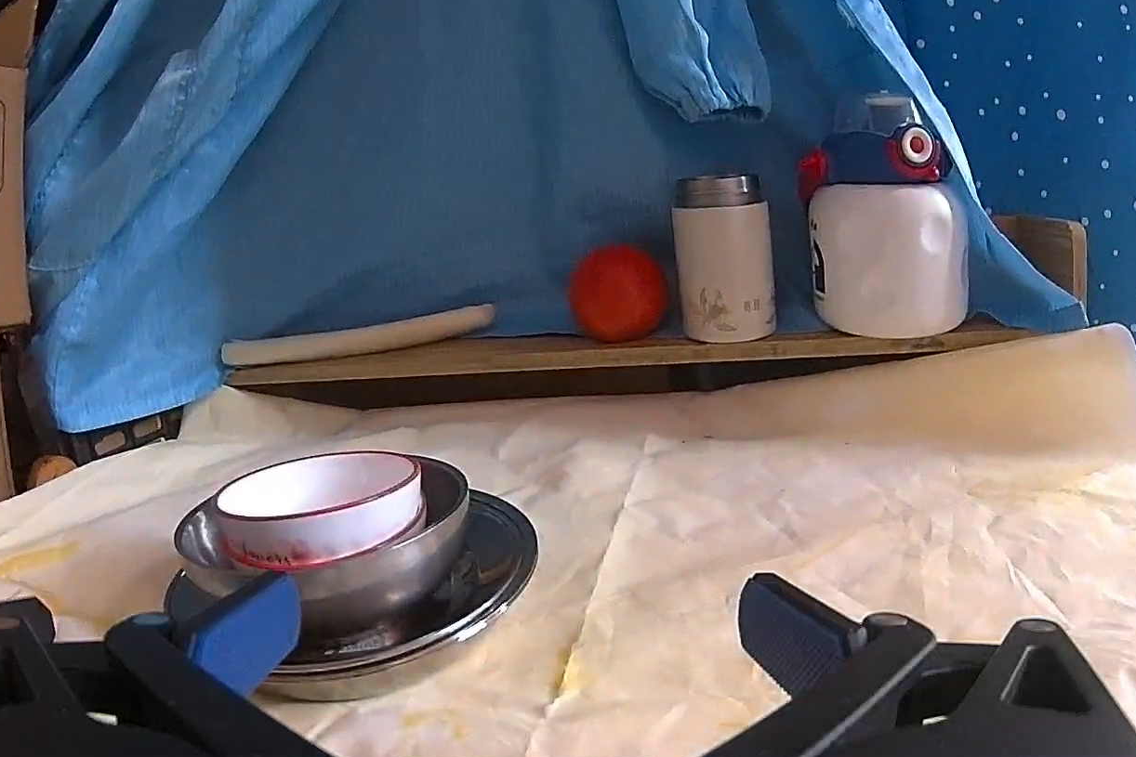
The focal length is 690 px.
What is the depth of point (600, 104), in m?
0.458
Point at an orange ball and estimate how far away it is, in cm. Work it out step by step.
Position in the image: (616, 291)
Endpoints: (568, 303), (666, 283)
Apparent size = sqrt((666 - 568)^2 + (303 - 283)^2) = 100 px
Physical size ≈ 7.1 cm
Distance = focal length * physical size / apparent size = 690 * 7.1 / 100 = 49.0 cm
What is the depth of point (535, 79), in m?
0.489
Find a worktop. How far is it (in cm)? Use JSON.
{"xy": [837, 511], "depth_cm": 33.0}
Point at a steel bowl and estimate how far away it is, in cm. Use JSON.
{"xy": [361, 575], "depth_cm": 23.1}
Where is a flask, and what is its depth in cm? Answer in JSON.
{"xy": [723, 258], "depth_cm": 42.5}
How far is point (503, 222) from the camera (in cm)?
54.5
